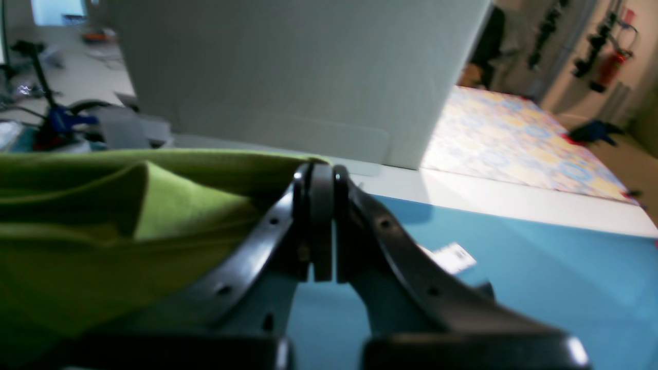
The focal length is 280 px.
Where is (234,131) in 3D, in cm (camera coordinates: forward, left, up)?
(71.6, 24.3, 13.8)

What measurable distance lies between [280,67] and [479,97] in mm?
1012

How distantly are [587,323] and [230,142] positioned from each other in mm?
807

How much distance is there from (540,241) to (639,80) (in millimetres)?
2350

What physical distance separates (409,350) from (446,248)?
0.530 meters

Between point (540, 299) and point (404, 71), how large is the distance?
491 millimetres

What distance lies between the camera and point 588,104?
79.84 inches

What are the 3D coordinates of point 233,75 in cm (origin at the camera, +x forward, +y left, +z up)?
(62.4, 21.5, 24.5)

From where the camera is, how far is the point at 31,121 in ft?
2.303

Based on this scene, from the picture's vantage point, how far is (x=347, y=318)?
41.7 cm

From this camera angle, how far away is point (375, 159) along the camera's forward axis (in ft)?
2.420

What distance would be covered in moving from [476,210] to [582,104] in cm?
216.1

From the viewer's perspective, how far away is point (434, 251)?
1.717 ft

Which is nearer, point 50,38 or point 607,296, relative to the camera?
point 607,296

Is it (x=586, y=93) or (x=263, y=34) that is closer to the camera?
(x=263, y=34)

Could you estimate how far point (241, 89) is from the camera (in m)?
0.644

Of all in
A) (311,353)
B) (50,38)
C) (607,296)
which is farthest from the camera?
(50,38)

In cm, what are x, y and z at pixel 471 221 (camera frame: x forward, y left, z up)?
(59.3, -29.8, -7.6)

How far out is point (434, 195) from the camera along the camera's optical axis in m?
0.648

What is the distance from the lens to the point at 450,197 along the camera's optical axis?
25.70 inches

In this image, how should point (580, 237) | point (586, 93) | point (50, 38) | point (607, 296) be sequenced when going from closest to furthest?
point (607, 296) < point (580, 237) < point (50, 38) < point (586, 93)

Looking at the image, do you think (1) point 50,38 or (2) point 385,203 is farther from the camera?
(1) point 50,38

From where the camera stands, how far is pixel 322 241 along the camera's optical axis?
3.86 inches
